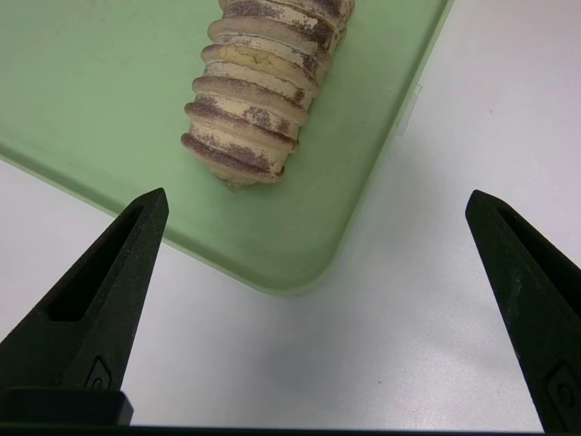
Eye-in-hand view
### Does the point at column 442, row 395 lie beyond 30cm of the camera?
A: No B: Yes
A: No

### From where this photo was taken, how far away is the point at column 548, row 257?
A: 8.4cm B: 17.7cm C: 37.0cm
A: 8.4cm

### is the camera less than 52cm away from the point at column 463, row 299
A: Yes B: No
A: Yes

### Where along the depth axis is the point at column 230, row 216, counting from the camera?
A: 37.8cm B: 23.2cm C: 100.5cm D: 61.6cm
B: 23.2cm

